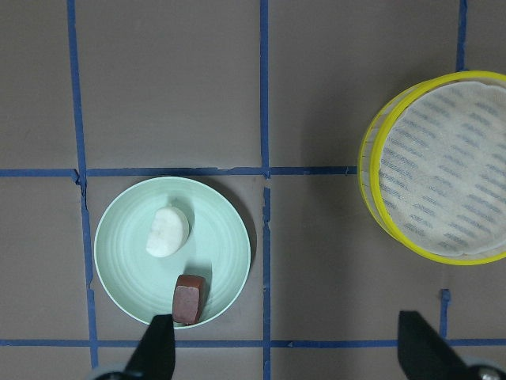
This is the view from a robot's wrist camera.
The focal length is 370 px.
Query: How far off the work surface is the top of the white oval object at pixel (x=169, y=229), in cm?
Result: Its top is 4.7 cm up.
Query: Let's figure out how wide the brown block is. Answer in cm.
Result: 3.6 cm wide.
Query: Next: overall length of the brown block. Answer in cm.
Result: Roughly 6.0 cm.
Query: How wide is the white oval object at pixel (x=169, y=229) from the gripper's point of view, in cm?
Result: Just about 4.4 cm.
